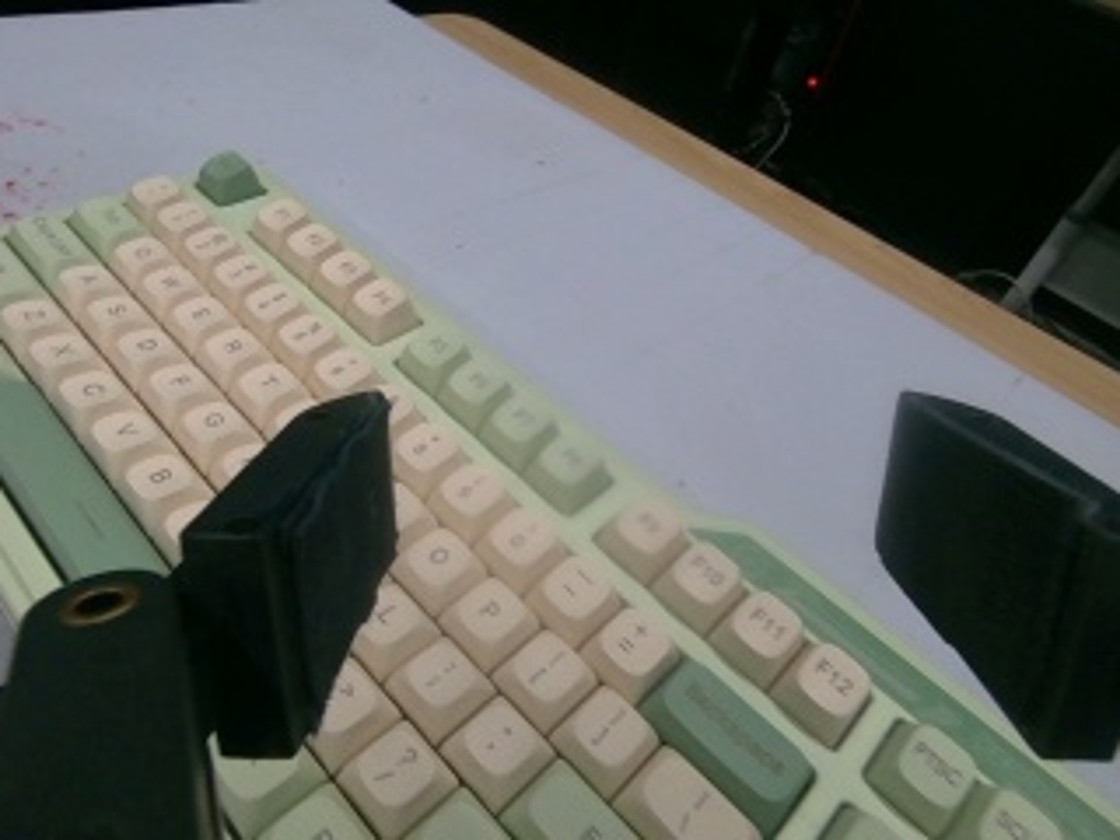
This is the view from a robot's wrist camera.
Question: In a mirror-image copy of the picture, is the green key @ (708, 726) farther right than the Ctrl key @ (918, 771)?
Answer: Yes.

Question: Should someone behind the camera, looking the same way, grab the Ctrl key @ (918, 771) with their left or right hand to avoid reaching across their body?
Answer: Right.

